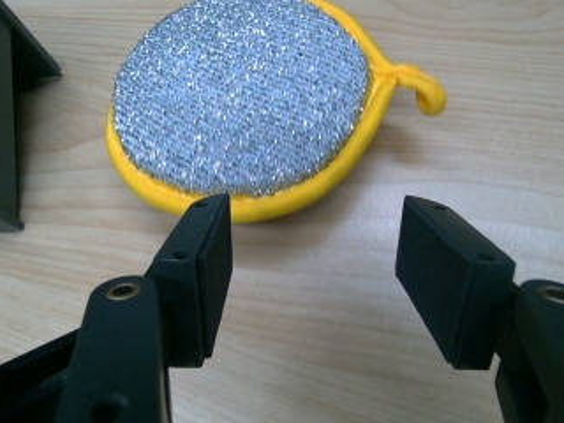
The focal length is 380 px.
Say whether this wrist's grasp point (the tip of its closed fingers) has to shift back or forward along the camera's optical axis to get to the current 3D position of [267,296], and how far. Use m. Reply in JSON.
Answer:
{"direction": "forward", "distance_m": 0.034}

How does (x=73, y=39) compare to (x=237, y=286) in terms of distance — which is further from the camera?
(x=73, y=39)

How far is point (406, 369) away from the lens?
13.0 centimetres

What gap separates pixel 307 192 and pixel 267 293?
42 millimetres

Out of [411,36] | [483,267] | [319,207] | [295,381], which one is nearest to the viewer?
[483,267]

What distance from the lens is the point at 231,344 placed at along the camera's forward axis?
0.142m

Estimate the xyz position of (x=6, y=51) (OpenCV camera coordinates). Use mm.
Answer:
(-126, -73, 175)

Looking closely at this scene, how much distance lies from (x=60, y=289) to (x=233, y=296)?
0.245 ft

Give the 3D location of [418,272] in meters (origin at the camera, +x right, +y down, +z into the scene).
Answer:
(0.033, 0.015, 0.093)

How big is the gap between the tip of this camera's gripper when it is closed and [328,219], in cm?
4.4

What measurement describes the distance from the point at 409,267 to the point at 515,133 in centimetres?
10.0

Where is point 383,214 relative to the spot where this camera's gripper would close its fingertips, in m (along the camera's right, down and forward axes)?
(0.031, -0.005, 0.040)

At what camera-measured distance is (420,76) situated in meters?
0.138

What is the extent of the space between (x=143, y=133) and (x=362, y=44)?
94 mm

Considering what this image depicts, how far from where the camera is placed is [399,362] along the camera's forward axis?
5.17 inches

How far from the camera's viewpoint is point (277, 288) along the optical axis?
14.7 cm

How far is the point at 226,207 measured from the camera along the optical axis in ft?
0.329

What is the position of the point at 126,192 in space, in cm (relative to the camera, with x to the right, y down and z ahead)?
(-7.0, -0.8, 17.3)

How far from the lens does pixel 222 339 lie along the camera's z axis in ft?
0.469

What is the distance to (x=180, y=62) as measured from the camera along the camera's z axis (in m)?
0.153

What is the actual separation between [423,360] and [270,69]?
0.391 ft

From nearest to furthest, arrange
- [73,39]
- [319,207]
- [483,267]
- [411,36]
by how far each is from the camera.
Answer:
[483,267] → [319,207] → [411,36] → [73,39]

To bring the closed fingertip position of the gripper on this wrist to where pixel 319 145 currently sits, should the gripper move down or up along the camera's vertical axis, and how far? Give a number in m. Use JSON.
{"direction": "up", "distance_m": 0.030}

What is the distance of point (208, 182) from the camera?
0.137m

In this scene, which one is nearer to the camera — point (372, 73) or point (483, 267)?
point (483, 267)

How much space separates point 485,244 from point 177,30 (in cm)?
14.6

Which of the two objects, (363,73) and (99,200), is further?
(99,200)
